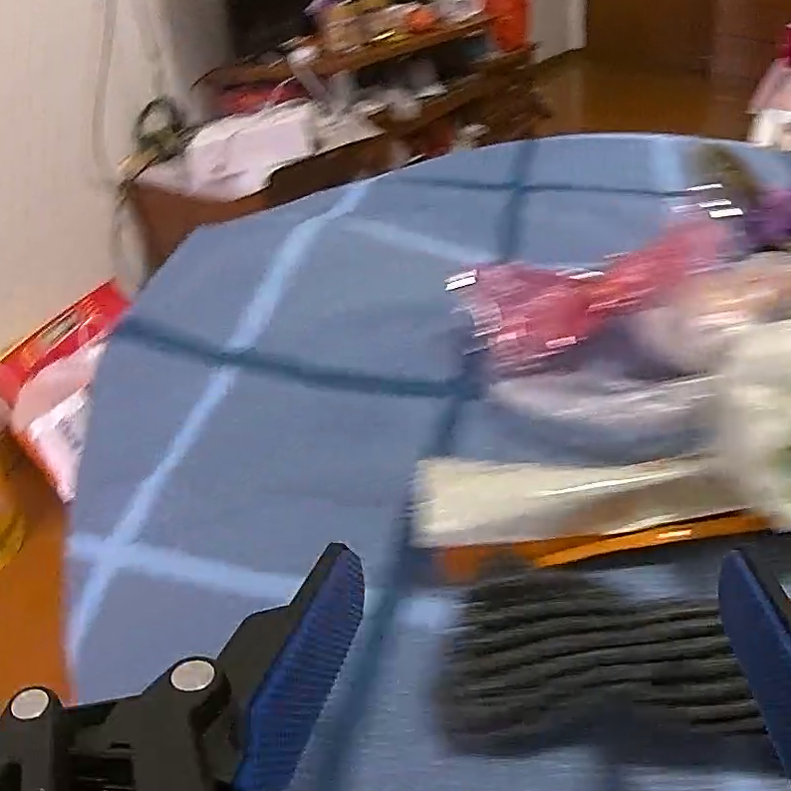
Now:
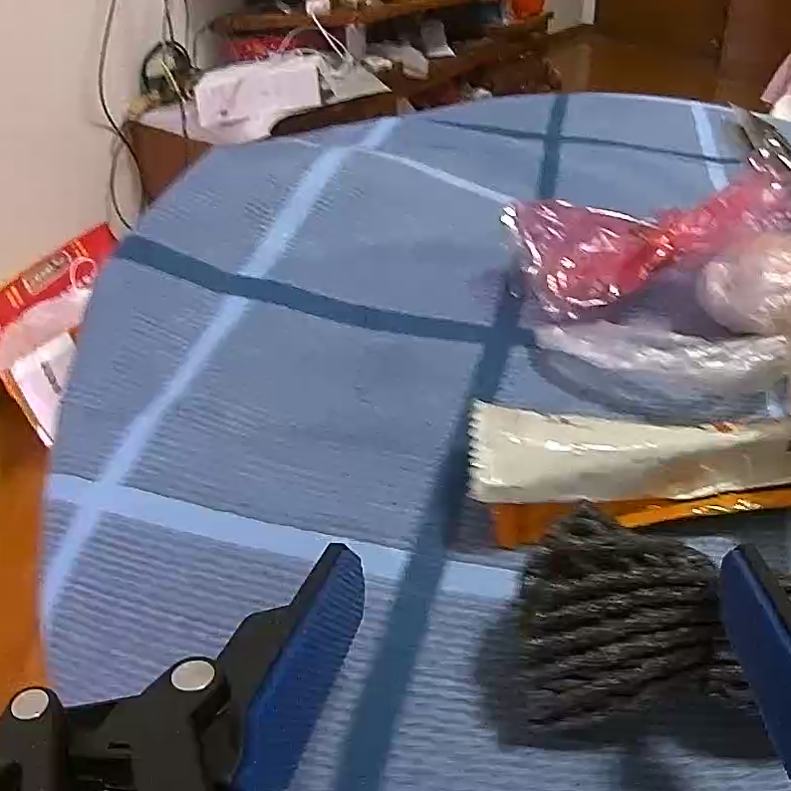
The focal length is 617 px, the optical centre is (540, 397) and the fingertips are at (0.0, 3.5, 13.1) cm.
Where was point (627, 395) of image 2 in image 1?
[571, 440]
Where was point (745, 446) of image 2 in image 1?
[674, 482]
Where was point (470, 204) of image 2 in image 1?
[431, 267]
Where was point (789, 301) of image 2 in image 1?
[723, 340]
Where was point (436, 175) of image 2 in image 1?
[403, 240]
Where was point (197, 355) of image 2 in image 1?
[193, 422]
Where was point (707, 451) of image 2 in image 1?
[637, 489]
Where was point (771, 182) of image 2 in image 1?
[711, 222]
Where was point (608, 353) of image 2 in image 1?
[553, 402]
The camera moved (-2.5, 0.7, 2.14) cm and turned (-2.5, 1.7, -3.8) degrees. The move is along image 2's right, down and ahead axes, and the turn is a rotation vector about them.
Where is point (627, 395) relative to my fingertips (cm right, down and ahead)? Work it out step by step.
Match in image 1: (571, 440)
Lens distortion: small
With the camera's turn undone = (571, 440) rotated by (2.5, -1.7, 3.8) degrees = (551, 414)
Shift in x = 551 - 627 = -76 px
Pixels from centre = 551 - 540 = 11 px
Depth = (focal length * move right - pixels from centre * move ahead) / shift = (617 * (-2.5) - 11 * 2.14) / (-76) = (-1542.5 - 23.54) / (-76) = -1566.04 / (-76) = 20.6 cm
Right of the camera = (x - centre x) * depth / focal length = (627 - 540) * 20.6 / 617 = 2.9 cm
Down from the camera = (y - centre y) * depth / focal length = (395 - 397) * 20.6 / 617 = -0.1 cm
Offset = (right, down, depth) - fingertips = (2.9, -0.1, 20.6) - (0.0, 3.5, 13.1) = (2.9, -3.6, 7.5) cm
Would closing now pinch that exact spot? no
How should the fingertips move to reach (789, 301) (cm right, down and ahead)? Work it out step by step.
Match in image 1: (723, 340)
Lens distortion: too large to triangulate
Estimated depth ≈ 20.9 cm
Right of the camera ≈ 9.0 cm
Down from the camera ≈ -3.5 cm
Offset = (right, down, depth) - fingertips = (9.0, -3.5, 20.9) - (0.0, 3.5, 13.1) = (9.0, -7.0, 7.8) cm
Would closing now pinch that exact spot? no
